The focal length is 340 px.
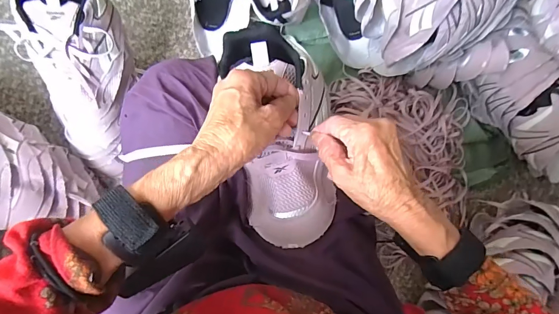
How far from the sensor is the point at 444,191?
0.752 meters

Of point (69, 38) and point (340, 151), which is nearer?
point (340, 151)

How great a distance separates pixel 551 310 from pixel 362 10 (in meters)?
0.730

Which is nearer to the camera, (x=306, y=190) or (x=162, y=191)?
(x=162, y=191)

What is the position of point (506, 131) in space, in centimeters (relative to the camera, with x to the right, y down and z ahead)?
(51.0, -5.7, 77.5)

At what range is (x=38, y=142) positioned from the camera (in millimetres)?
609

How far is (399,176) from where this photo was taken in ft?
0.953

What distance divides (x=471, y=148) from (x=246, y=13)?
622 mm

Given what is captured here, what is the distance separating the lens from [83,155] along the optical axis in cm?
68.2

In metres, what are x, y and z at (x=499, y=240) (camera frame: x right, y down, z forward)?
(0.470, 0.179, 0.738)

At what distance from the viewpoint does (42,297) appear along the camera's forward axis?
0.193 meters

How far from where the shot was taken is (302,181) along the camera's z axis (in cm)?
34.7

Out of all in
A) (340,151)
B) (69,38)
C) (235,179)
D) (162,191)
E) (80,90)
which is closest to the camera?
(162,191)

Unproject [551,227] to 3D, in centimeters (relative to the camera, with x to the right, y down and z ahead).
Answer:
(57.2, 14.8, 72.3)

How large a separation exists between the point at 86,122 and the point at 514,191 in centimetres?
95.5

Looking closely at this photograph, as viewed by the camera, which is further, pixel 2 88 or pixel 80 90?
pixel 2 88

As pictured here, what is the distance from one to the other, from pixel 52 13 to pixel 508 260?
907 mm

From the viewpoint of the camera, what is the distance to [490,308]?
25.5cm

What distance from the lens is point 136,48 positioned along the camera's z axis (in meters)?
0.767

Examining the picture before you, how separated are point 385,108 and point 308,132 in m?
0.426

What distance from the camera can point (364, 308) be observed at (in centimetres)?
33.7

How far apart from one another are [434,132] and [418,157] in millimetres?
64

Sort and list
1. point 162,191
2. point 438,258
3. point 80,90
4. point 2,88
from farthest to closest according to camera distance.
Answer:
point 2,88
point 80,90
point 438,258
point 162,191
